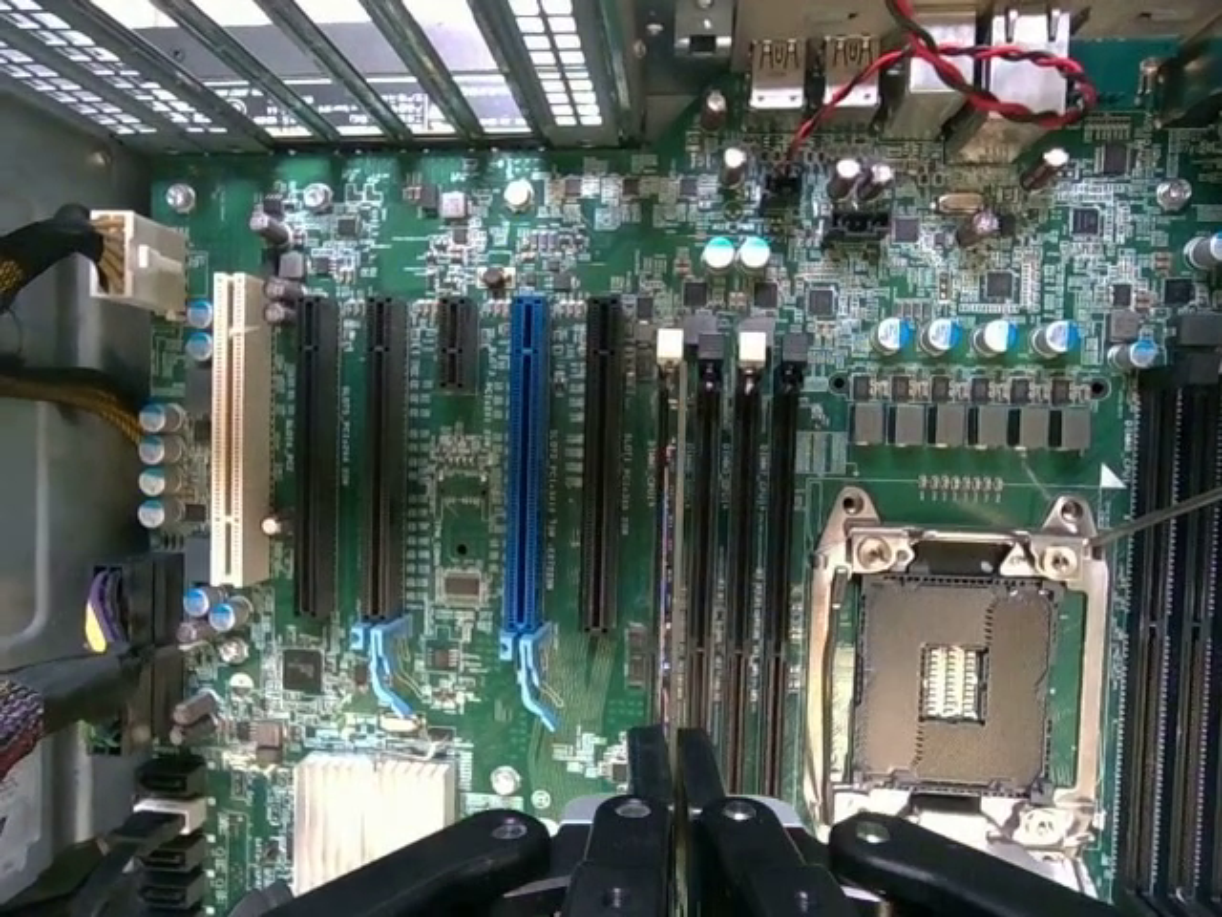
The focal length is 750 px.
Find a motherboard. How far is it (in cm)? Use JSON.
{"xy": [722, 430], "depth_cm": 20.5}
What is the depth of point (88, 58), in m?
0.164
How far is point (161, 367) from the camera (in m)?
0.220
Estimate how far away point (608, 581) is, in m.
0.205
